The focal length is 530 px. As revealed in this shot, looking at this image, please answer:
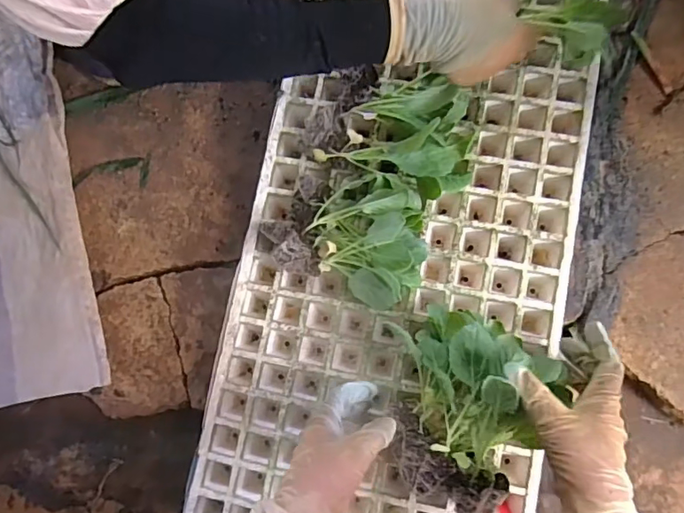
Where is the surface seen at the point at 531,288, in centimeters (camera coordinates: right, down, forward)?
(20.3, 3.4, 56.5)

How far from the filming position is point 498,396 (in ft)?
1.40

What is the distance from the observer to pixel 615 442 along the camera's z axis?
0.39 m

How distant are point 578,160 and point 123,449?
1.971 ft

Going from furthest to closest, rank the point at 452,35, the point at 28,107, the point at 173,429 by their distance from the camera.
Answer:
the point at 28,107 → the point at 173,429 → the point at 452,35

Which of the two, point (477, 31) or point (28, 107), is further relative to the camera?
point (28, 107)

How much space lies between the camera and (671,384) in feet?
1.77

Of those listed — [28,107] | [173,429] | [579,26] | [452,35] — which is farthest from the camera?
[28,107]

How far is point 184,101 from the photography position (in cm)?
66.4

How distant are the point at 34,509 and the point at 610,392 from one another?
0.63 m

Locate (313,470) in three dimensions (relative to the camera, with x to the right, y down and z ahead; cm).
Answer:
(-2.1, 15.5, 38.0)

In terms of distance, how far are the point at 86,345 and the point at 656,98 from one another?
70.2 cm

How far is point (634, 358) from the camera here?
552mm

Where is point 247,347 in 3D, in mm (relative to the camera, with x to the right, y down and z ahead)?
(-100, 97, 561)

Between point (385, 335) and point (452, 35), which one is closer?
point (452, 35)

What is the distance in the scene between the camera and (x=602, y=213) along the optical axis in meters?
0.58

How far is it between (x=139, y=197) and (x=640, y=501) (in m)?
0.66

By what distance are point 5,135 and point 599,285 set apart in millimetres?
729

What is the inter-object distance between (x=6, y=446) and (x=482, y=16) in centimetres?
70.1

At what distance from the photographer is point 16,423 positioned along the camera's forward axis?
635 millimetres

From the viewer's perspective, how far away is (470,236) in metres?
0.56

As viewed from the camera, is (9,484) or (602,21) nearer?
(602,21)

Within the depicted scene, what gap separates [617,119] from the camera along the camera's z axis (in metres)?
0.60
